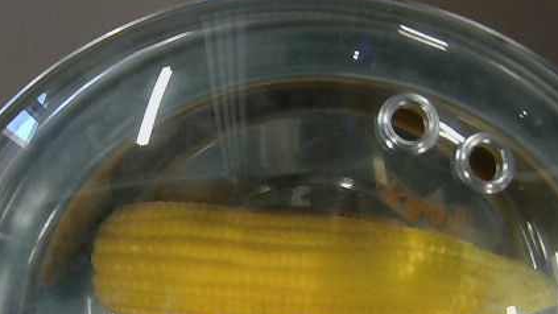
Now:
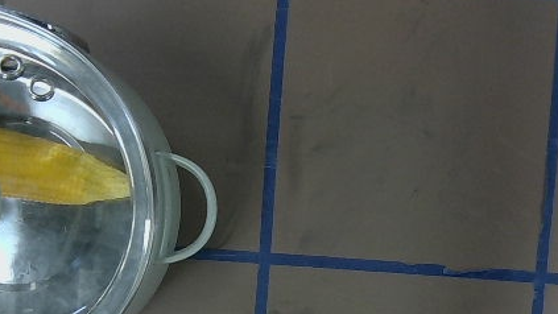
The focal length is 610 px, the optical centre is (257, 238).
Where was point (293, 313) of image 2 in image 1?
out of view
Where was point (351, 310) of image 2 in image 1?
out of view
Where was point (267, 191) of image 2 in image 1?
out of view
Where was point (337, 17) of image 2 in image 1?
out of view
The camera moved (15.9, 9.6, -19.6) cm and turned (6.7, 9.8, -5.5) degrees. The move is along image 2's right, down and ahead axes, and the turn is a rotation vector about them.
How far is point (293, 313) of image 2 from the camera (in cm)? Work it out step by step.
Same point in image 1: out of view, so can't triangulate
Estimated depth: about 52.2 cm
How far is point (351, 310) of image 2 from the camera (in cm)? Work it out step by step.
Same point in image 1: out of view, so can't triangulate
Estimated depth: about 52.4 cm
